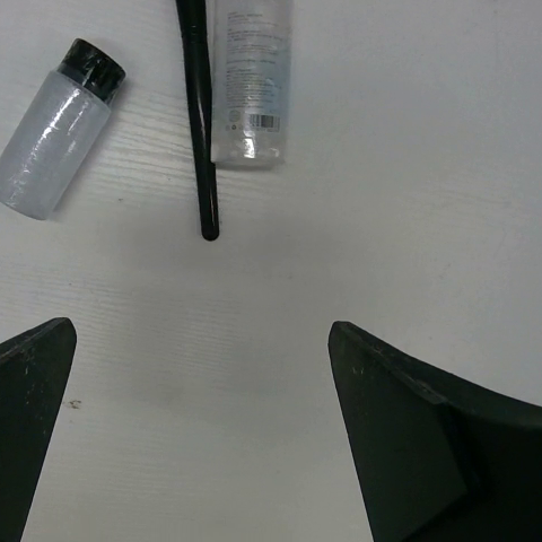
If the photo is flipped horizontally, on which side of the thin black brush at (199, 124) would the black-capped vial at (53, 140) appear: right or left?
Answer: right
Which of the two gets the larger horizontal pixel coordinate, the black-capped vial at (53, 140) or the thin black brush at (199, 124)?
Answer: the thin black brush
